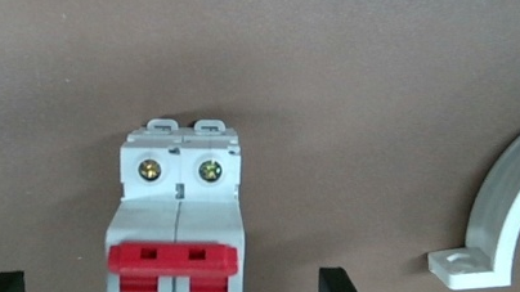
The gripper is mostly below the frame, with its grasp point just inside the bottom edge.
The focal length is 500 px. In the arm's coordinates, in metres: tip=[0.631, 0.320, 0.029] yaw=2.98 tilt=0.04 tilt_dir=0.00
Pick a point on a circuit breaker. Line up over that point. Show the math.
Circuit breaker: at (174, 242)
Where the gripper would land: (172, 278)
Error right in the picture ≈ 0.005 m
Error up in the picture ≈ 0.028 m
Picture right, in the arm's axes = (cos(yaw), sin(yaw)) = (cos(2.98), sin(2.98)) = (-0.987, 0.161)
Picture up, in the arm's axes = (-sin(yaw), cos(yaw)) = (-0.161, -0.987)
Move = error right × picture right + error up × picture up = 0.005 × (-0.987, 0.161) + 0.028 × (-0.161, -0.987) = (-0.009, -0.027) m
Goal = tip + move = (0.631, 0.320) + (-0.009, -0.027) = (0.622, 0.293) m
Distance to move = √((-0.009)² + (-0.027)²) = 0.028 m
Lined up before moving (within 0.02 m)? 0.028 ≥ 0.02, so no
